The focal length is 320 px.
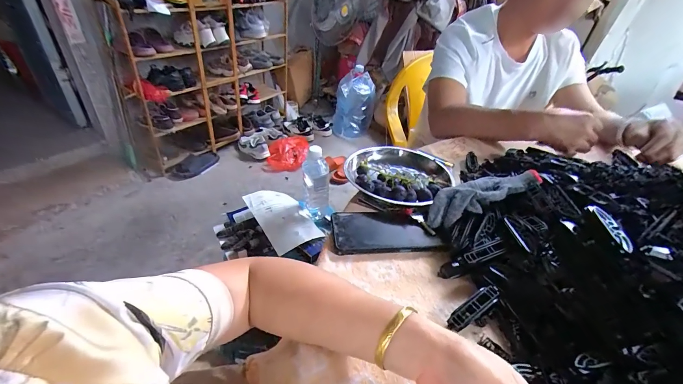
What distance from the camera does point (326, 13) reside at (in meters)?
2.605

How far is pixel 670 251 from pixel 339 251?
0.332 m

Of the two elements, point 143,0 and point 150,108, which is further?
point 150,108

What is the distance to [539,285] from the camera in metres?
0.357

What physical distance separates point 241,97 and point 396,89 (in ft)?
4.187

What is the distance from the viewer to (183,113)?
1920 mm

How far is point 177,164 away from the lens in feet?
6.670

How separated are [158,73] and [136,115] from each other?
1.045 feet

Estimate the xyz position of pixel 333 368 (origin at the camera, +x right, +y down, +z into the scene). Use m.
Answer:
(-0.008, 0.171, 0.305)

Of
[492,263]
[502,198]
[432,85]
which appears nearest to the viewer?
[492,263]

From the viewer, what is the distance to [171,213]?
1.629 metres

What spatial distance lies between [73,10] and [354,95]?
1632 mm

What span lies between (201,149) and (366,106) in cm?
123.0

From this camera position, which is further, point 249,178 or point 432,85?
point 249,178

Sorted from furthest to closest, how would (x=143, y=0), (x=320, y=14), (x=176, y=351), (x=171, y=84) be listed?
(x=320, y=14) > (x=171, y=84) > (x=143, y=0) > (x=176, y=351)

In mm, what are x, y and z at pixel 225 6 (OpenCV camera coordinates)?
(-683, -1091, 1862)

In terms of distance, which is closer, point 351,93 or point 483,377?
point 483,377

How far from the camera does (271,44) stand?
7.610ft

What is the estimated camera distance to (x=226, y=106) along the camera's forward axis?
2.135 metres

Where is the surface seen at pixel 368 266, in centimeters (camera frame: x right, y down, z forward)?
(3.5, 9.7, 41.1)

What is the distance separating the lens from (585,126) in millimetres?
629

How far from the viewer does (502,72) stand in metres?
0.964

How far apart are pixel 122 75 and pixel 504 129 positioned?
6.426 ft
